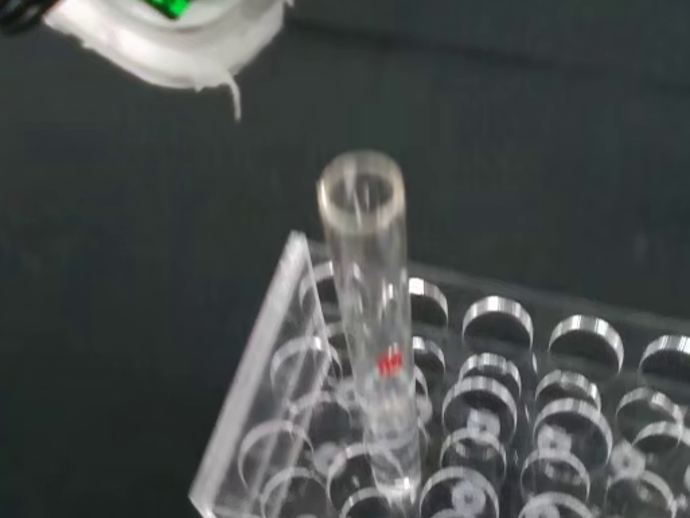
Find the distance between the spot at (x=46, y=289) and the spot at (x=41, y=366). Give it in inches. 1.3 inches
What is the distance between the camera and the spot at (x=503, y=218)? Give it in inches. 12.8 inches
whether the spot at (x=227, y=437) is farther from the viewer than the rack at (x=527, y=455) no
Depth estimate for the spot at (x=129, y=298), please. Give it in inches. 12.6 inches
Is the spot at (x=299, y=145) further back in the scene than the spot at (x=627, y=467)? yes
